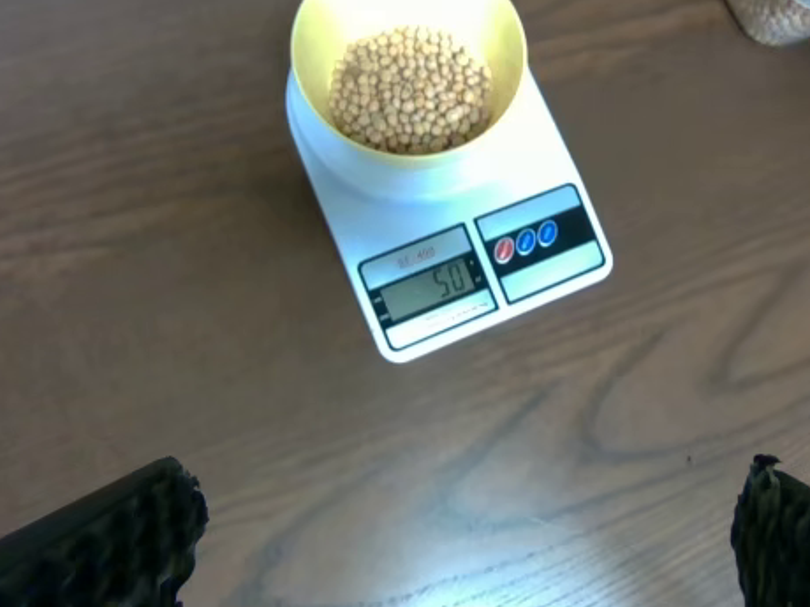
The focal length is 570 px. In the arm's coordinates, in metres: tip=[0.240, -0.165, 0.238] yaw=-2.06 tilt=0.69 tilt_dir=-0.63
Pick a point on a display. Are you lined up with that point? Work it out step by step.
Display: pixel (444, 282)
Where the gripper would land if lowered vertically: (423, 449)
Offset right in the image ≈ 0.009 m
Offset up in the image ≈ 0.094 m
Image right, in the arm's axes = (cos(yaw), sin(yaw)) = (cos(-2.06), sin(-2.06)) = (-0.470, -0.883)
Image up, in the arm's axes = (-sin(yaw), cos(yaw)) = (0.883, -0.470)
Move = offset right · image right + offset up · image up = 0.009 · (-0.470, -0.883) + 0.094 · (0.883, -0.470) = (0.079, -0.052) m
Goal = tip + move = (0.240, -0.165) + (0.079, -0.052) = (0.319, -0.217) m
Length of the move = √(0.079² + (-0.052)²) = 0.095 m
Lined up (within 0.02 m)? 0.095 ≥ 0.02, so no
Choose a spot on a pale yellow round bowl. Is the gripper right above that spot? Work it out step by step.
Pale yellow round bowl: pixel (492, 29)
Where the gripper would land if lowered vertically: (423, 449)
Offset right in the image ≈ 0.028 m
Offset up in the image ≈ 0.227 m
Image right, in the arm's axes = (cos(yaw), sin(yaw)) = (cos(-2.06), sin(-2.06)) = (-0.470, -0.883)
Image up, in the arm's axes = (-sin(yaw), cos(yaw)) = (0.883, -0.470)
Move = offset right · image right + offset up · image up = 0.028 · (-0.470, -0.883) + 0.227 · (0.883, -0.470) = (0.187, -0.131) m
Goal = tip + move = (0.240, -0.165) + (0.187, -0.131) = (0.427, -0.296) m
Length of the move = √(0.187² + (-0.131)²) = 0.228 m
Lined up (within 0.02 m)? 0.228 ≥ 0.02, so no
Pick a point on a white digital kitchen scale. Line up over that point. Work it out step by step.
White digital kitchen scale: pixel (467, 236)
Where the gripper would land if lowered vertically: (423, 449)
Offset right in the image ≈ 0.021 m
Offset up in the image ≈ 0.122 m
Image right, in the arm's axes = (cos(yaw), sin(yaw)) = (cos(-2.06), sin(-2.06)) = (-0.470, -0.883)
Image up, in the arm's axes = (-sin(yaw), cos(yaw)) = (0.883, -0.470)
Move = offset right · image right + offset up · image up = 0.021 · (-0.470, -0.883) + 0.122 · (0.883, -0.470) = (0.098, -0.076) m
Goal = tip + move = (0.240, -0.165) + (0.098, -0.076) = (0.338, -0.241) m
Length of the move = √(0.098² + (-0.076)²) = 0.124 m
Lined up before the move (within 0.02 m)? 0.124 ≥ 0.02, so no
